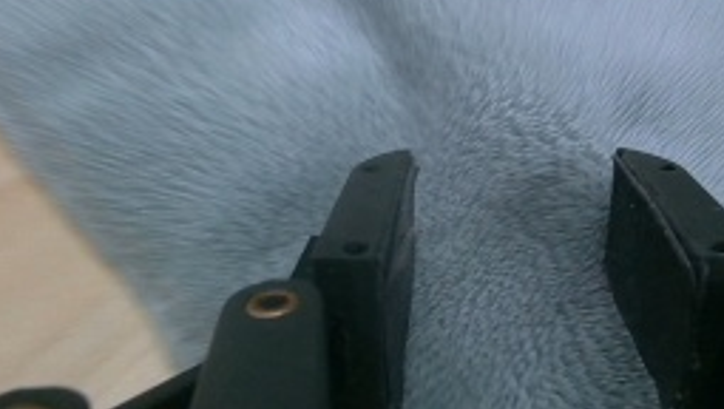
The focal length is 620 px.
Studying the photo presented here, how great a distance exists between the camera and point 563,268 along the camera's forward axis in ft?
0.36

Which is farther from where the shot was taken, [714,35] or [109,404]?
[714,35]

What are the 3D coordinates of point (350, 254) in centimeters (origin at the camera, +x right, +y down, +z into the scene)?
(-0.1, 0.6, 7.6)

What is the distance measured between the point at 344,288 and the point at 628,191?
0.05 m

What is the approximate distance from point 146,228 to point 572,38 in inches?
4.39

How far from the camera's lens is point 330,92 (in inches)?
5.13

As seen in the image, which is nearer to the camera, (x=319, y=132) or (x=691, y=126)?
(x=319, y=132)

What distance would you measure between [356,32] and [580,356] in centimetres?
8.8

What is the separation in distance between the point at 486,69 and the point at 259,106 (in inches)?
1.98

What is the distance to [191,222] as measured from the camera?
10.8 centimetres

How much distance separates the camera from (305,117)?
12.4cm

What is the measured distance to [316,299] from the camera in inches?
2.84

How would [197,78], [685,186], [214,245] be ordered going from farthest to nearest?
1. [197,78]
2. [214,245]
3. [685,186]

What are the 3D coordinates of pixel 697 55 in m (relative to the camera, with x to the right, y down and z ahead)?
(0.092, -0.041, 0.155)

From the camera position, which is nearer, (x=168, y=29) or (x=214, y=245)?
(x=214, y=245)

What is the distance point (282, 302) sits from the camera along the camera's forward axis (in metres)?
0.07

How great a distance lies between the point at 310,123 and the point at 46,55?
0.165 feet

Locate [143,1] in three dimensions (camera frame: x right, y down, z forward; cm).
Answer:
(-4.6, -4.3, 13.6)

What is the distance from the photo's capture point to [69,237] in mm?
104

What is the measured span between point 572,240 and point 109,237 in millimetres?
80

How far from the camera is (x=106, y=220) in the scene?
0.347 feet

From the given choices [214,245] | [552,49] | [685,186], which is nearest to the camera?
[685,186]

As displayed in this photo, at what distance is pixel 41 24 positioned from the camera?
12.8 cm
